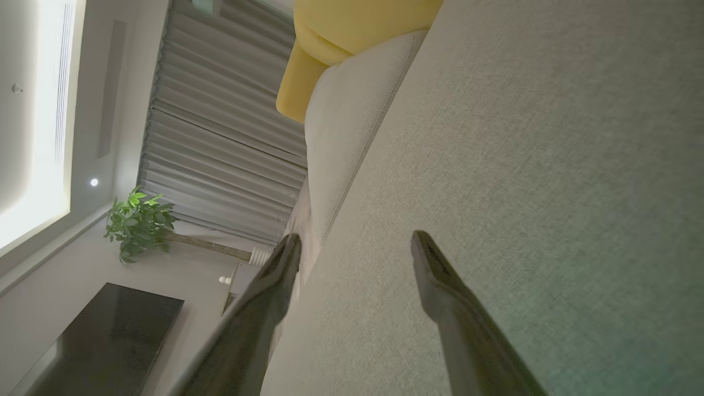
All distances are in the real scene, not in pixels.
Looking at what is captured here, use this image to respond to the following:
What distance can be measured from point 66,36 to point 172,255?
2344 mm

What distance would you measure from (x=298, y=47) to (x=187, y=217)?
2908 mm

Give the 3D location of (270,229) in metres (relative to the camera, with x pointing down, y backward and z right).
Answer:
(0.141, -4.255, -1.286)

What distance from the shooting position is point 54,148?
2.464 meters

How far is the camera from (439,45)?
0.980 ft

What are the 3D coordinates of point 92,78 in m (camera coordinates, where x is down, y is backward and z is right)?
(-1.419, -2.584, -2.603)

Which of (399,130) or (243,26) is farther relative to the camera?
(243,26)

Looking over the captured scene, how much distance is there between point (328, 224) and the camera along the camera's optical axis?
68.0cm

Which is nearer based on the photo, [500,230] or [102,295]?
[500,230]

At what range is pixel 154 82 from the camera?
10.410 ft

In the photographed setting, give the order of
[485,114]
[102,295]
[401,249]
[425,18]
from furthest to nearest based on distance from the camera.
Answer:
1. [102,295]
2. [425,18]
3. [401,249]
4. [485,114]

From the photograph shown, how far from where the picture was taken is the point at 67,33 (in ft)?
6.894

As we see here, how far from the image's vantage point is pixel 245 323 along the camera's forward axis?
0.069 metres

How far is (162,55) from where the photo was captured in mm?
3104

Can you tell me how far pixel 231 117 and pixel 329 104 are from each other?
290.5 centimetres

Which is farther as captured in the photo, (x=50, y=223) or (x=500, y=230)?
(x=50, y=223)

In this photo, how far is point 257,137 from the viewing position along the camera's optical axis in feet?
11.983

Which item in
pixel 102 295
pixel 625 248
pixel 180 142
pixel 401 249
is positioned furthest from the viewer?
pixel 180 142

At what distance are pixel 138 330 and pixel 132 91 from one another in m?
2.750

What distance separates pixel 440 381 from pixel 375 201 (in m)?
0.188

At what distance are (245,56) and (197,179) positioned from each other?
1.733 metres

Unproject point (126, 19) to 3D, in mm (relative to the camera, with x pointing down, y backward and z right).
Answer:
(-2117, -2714, -2384)

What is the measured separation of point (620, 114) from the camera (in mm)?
116
